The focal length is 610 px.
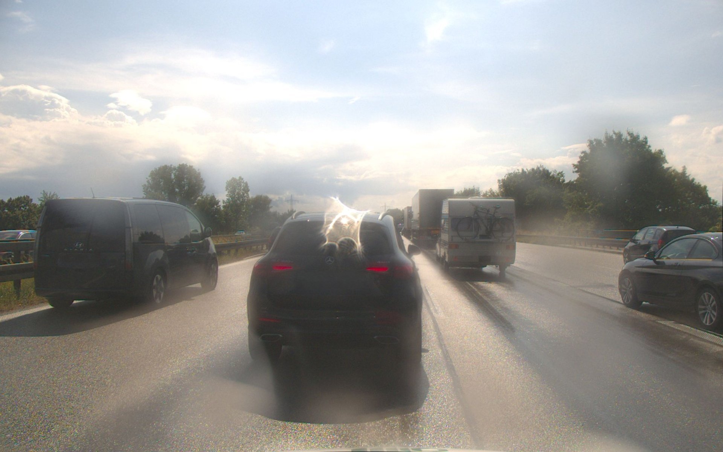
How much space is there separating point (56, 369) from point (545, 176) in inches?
2848

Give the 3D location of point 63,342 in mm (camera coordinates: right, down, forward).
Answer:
(-3945, 1487, 7893)

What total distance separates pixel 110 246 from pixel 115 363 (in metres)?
3.72

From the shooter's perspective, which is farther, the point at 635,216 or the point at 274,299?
the point at 635,216

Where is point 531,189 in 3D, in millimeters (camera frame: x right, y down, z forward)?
(20742, -3983, 76919)

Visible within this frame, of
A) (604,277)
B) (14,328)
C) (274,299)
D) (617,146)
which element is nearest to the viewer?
(274,299)

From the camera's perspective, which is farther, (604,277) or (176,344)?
(604,277)

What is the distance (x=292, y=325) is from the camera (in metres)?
5.84

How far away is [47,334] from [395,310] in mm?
5547

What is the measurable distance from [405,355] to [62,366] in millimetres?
3655

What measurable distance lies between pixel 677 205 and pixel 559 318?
143ft

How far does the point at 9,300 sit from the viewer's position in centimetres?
1132

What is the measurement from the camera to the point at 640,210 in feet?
157

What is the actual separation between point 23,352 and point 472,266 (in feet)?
47.5

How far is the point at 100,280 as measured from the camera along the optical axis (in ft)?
32.7

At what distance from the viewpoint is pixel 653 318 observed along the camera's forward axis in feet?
34.1

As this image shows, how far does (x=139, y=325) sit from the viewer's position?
939 cm

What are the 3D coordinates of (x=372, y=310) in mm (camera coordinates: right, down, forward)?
(46, 805, 5806)

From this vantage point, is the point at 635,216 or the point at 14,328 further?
the point at 635,216

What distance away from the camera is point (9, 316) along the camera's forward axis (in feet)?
33.5

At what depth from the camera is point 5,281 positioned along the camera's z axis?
11473 mm

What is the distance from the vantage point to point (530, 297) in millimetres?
13349

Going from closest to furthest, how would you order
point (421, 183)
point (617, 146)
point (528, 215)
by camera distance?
point (421, 183) < point (617, 146) < point (528, 215)
